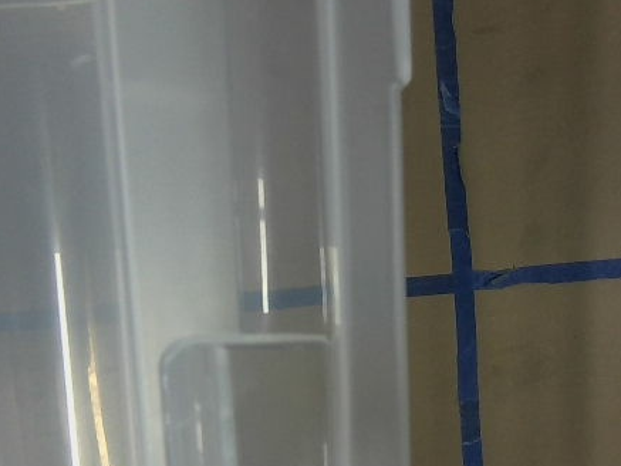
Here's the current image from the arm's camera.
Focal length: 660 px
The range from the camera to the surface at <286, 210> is 12.8 inches.
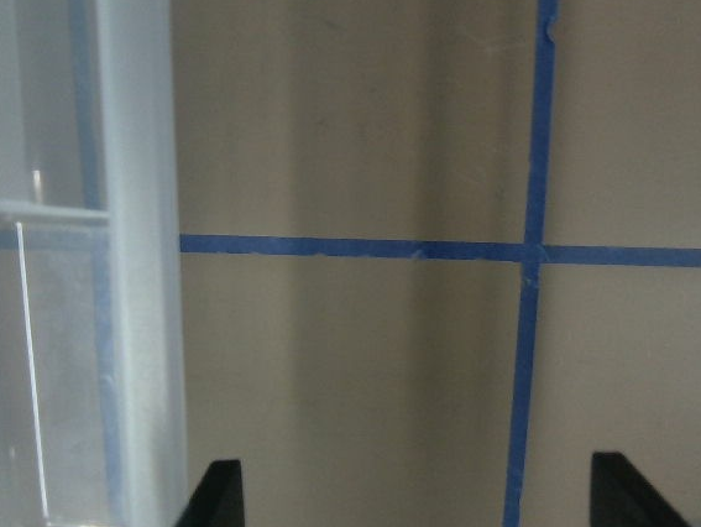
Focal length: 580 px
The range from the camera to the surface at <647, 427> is 12.8 inches.
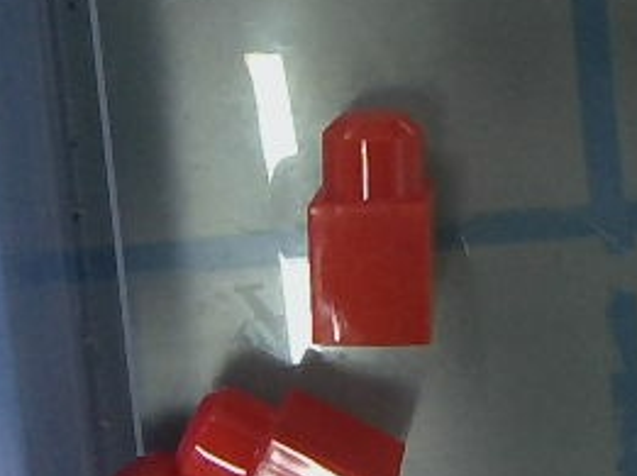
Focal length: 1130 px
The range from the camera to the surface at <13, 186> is 12.2 inches.
